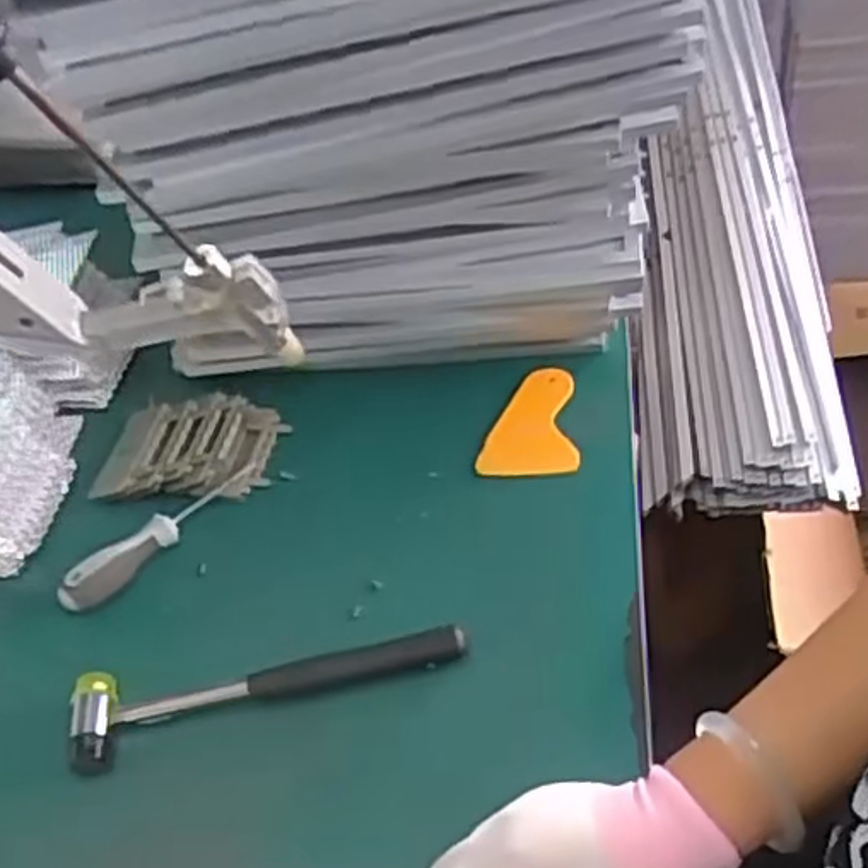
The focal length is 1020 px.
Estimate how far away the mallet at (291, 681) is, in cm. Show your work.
Opposite edges: (68, 752), (462, 628)
True size across the view ≈ 25.8 cm
Size in pixels = √((462 - 68)² + (752 - 628)²) = 413 px
Distance = focal length × true size / size in pixels = 1020 × 25.8 / 413 = 63.7 cm
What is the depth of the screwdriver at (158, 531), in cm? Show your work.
Opposite edges: (61, 607), (253, 464)
True size across the view ≈ 16.8 cm
Size in pixels = √((253 - 61)² + (607 - 464)²) = 239 px
Distance = focal length × true size / size in pixels = 1020 × 16.8 / 239 = 71.7 cm
